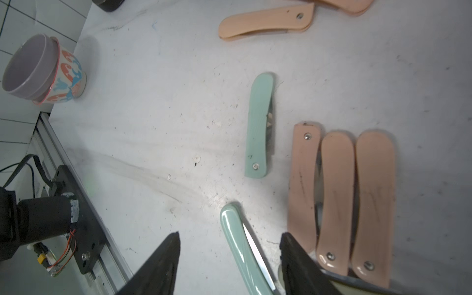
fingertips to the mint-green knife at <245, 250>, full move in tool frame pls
1.3 cm right, then 6.1 cm down, then 3.5 cm forward.

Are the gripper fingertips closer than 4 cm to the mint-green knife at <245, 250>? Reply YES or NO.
NO.

